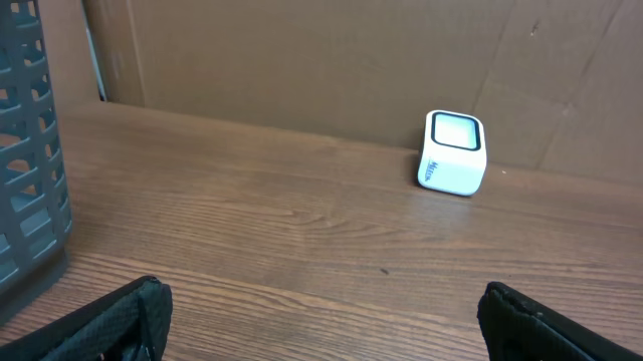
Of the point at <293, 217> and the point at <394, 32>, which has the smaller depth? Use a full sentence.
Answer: Out of the point at <293, 217> and the point at <394, 32>, closest to the camera is the point at <293, 217>.
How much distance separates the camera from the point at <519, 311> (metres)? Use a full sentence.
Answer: Looking through the camera, the point at <519, 311> is about 0.077 m away.
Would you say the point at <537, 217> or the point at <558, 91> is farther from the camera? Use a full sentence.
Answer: Between the point at <537, 217> and the point at <558, 91>, the one lying at greater depth is the point at <558, 91>.
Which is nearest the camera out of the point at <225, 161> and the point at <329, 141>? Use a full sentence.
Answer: Of the point at <225, 161> and the point at <329, 141>, the one in front from the camera's view is the point at <225, 161>.
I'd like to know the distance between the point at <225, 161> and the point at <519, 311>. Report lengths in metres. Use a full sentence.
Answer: As the crow flies, the point at <225, 161> to the point at <519, 311> is 0.460 m.
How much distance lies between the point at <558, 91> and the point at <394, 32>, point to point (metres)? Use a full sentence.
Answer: The 3D distance between the point at <558, 91> and the point at <394, 32> comes to 0.286 m.
